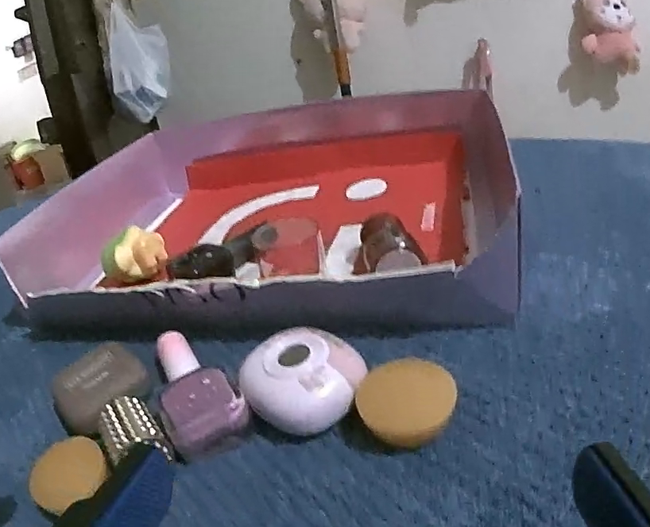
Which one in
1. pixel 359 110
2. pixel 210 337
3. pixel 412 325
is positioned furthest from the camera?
pixel 359 110

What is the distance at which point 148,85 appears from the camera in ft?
3.256

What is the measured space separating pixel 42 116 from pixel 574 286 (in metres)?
4.941

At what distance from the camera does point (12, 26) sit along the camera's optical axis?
3560 millimetres

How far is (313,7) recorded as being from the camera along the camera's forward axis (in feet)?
3.963

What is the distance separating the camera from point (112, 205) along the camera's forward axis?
0.400 metres

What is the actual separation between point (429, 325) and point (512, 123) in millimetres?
1285

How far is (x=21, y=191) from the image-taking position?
3.919m

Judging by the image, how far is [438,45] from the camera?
1.260 m

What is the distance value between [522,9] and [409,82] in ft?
1.308

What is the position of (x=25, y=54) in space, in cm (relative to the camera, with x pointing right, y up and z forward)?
(-287.2, 203.8, 369.7)

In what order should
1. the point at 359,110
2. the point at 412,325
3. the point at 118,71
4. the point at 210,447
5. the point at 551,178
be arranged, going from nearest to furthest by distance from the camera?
the point at 210,447 < the point at 412,325 < the point at 551,178 < the point at 359,110 < the point at 118,71

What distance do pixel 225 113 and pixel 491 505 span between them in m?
1.545

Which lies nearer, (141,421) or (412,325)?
(141,421)

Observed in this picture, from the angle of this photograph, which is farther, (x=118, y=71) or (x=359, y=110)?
(x=118, y=71)

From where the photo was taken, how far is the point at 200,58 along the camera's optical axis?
1.438 m

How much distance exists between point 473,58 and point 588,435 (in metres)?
1.317

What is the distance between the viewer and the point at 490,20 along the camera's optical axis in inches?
46.68

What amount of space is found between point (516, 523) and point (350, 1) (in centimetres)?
131.1

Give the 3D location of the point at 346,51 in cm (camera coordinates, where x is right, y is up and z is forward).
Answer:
(4.9, 57.1, 122.5)

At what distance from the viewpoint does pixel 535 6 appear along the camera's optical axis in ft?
3.703

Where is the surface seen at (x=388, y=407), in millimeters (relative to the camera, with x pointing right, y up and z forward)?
(23, -52, 170)

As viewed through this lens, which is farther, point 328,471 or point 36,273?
point 36,273
